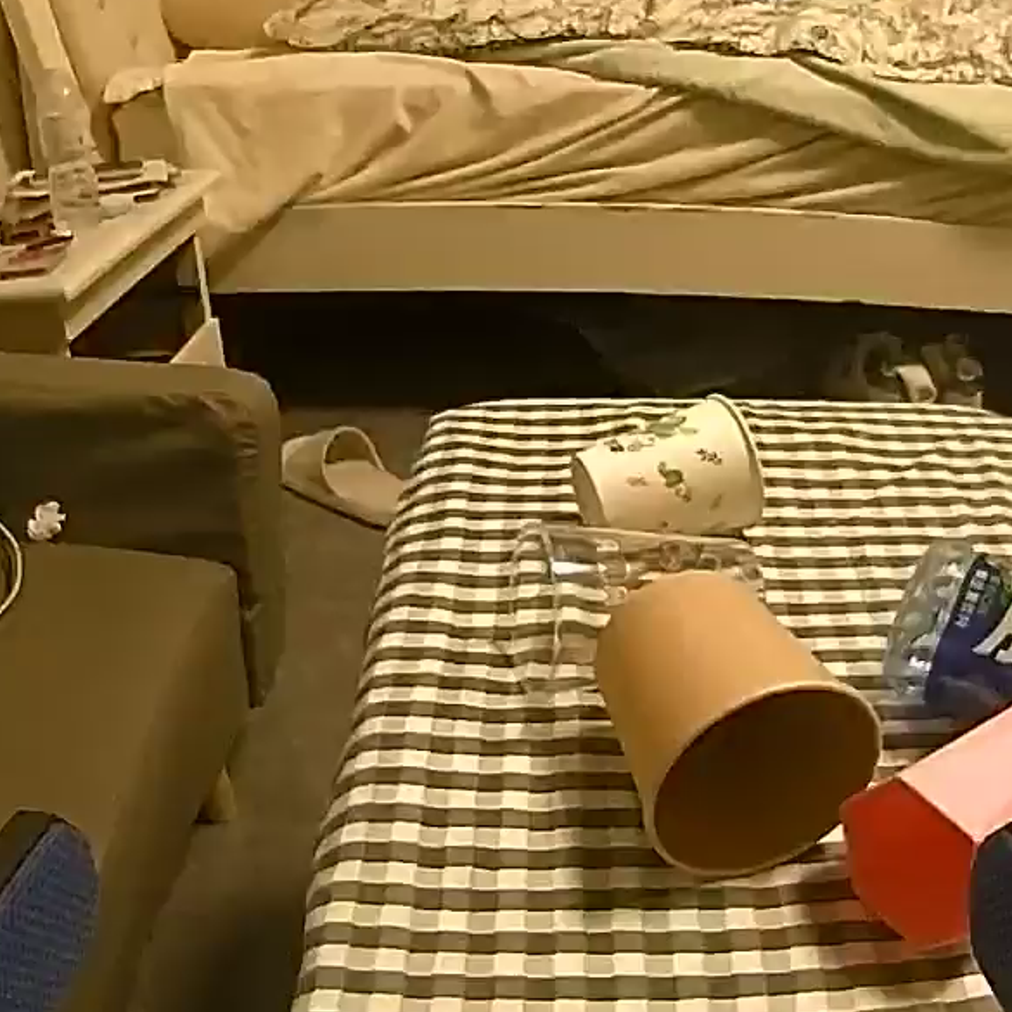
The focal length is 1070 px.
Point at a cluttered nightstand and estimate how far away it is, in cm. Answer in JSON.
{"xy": [121, 277], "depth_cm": 120.8}
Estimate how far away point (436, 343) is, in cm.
189.4
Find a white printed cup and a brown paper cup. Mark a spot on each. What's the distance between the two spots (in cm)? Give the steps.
White printed cup: pixel (678, 473), depth ~ 51.3 cm
Brown paper cup: pixel (746, 746), depth ~ 40.2 cm
Gap across the image ~ 11.1 cm
Depth gap = 51.3 - 40.2 = 11.1 cm
Total distance = sqrt(gap across the image**2 + depth gap**2) = sqrt(11.1**2 + 11.1**2) = 15.7 cm
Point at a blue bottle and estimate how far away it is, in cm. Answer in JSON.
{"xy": [986, 637], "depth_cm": 39.4}
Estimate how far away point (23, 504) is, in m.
0.934
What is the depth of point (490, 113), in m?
1.472
